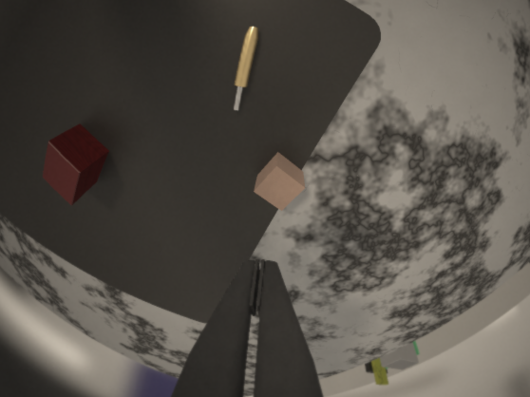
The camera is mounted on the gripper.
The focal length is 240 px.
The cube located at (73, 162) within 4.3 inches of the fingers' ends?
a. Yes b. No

b

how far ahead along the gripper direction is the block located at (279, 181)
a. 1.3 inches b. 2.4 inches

b

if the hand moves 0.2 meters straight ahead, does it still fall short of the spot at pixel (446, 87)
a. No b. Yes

a

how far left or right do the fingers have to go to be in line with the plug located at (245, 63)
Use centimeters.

Left 1.3 centimeters.

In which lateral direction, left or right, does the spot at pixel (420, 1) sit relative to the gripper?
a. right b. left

a

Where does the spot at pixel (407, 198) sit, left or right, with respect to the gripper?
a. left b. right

b

